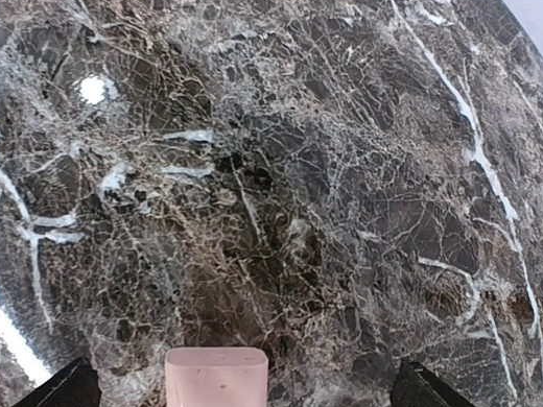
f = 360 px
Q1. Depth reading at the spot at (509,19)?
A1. 228 millimeters

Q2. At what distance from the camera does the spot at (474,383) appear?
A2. 182 millimeters

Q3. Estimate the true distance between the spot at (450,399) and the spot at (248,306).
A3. 104 millimeters

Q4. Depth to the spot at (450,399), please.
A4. 70 millimeters

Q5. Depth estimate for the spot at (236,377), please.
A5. 128 millimeters

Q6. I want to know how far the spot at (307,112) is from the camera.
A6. 176 millimeters

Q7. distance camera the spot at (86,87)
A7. 153 millimeters

